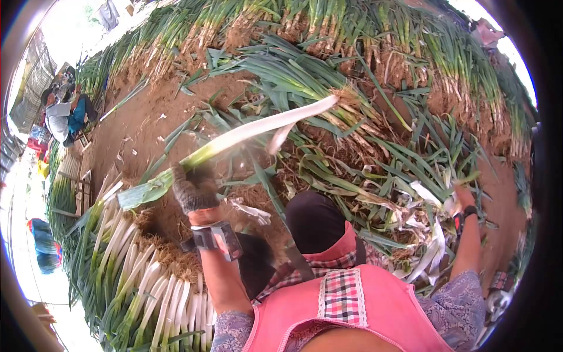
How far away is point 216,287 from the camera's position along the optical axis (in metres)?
0.266

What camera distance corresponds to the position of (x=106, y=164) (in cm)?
106.1

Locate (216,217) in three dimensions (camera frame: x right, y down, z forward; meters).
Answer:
(-0.094, 0.084, 0.299)

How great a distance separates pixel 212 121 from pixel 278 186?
519 mm

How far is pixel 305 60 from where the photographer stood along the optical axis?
81.9 centimetres

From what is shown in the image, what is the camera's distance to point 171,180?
0.315 m

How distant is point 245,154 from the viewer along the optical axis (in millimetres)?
845

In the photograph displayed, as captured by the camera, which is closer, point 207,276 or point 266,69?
point 207,276

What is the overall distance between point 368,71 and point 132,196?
3.944 ft

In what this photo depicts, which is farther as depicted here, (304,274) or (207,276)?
(304,274)

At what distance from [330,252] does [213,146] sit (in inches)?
12.71

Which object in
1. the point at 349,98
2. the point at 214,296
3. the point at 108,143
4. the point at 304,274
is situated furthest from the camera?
the point at 108,143

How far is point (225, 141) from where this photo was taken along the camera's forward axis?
31.3 centimetres

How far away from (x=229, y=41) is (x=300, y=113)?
1031 mm

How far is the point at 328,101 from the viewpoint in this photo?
0.306 m

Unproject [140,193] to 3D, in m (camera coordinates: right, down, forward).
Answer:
(-0.291, 0.056, 0.326)

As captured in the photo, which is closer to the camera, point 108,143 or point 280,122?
point 280,122

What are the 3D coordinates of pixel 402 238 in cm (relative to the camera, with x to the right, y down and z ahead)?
(58.9, 30.6, 59.0)

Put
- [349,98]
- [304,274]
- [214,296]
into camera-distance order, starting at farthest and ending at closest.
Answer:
[349,98] > [304,274] > [214,296]

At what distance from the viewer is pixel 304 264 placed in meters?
0.364

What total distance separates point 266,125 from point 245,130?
38mm

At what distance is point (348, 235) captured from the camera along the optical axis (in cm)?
36.0

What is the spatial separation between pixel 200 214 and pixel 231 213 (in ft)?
1.658
